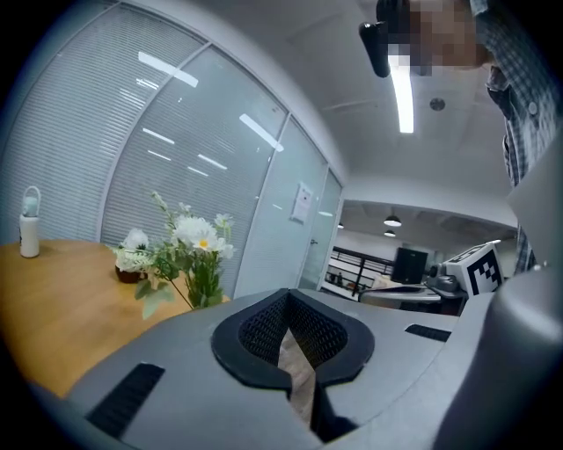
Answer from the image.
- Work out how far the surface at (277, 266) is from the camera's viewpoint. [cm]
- 156.4 centimetres.
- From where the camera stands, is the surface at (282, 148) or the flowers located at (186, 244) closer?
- The flowers located at (186, 244).
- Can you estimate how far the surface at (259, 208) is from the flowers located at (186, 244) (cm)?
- 109.6 centimetres.
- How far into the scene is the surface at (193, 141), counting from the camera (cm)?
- 70.7 centimetres.
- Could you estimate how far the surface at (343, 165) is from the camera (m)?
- 2.539 metres.
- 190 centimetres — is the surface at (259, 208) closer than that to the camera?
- Yes.
